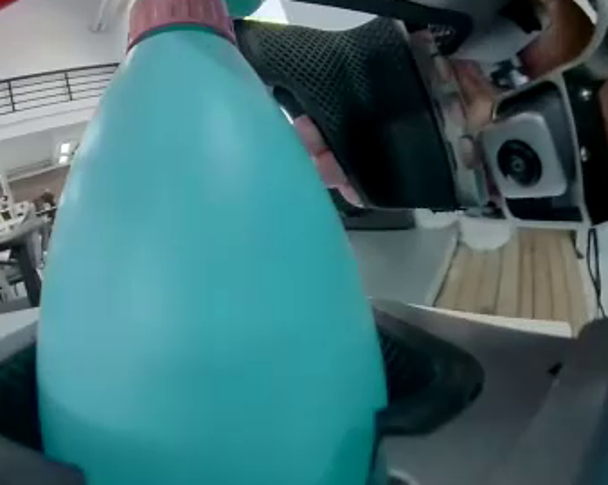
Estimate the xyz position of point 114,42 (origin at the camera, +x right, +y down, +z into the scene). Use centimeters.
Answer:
(-411.2, -451.4, 400.4)

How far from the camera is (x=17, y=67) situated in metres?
2.521

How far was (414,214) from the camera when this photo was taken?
6.060ft

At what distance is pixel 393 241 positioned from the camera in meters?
1.840

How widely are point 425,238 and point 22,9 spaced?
7484mm

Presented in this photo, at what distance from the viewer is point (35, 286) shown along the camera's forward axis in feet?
1.843

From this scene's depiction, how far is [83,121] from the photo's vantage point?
3.974 m

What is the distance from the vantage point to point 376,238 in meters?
1.970

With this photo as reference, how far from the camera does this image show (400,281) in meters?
1.434

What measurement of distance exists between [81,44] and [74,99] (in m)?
1.422

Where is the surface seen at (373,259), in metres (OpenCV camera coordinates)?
(0.414, 0.106, 1.718)

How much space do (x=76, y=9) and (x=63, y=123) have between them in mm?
2816

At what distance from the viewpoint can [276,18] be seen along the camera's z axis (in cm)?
249.8

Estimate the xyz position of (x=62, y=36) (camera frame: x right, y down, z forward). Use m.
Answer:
(-4.827, -4.175, 3.031)

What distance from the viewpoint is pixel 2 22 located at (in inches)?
74.47
